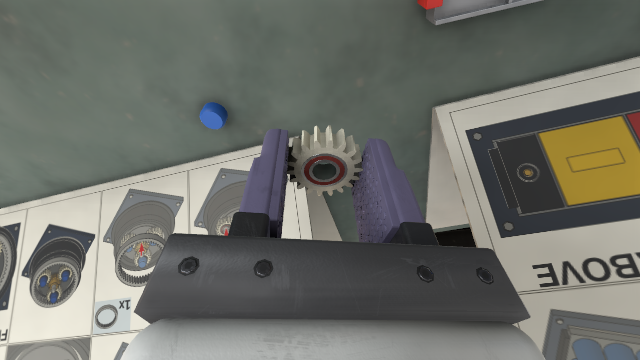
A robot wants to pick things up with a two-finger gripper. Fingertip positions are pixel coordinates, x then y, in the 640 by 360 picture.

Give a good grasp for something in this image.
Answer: [[188, 99], [239, 126]]

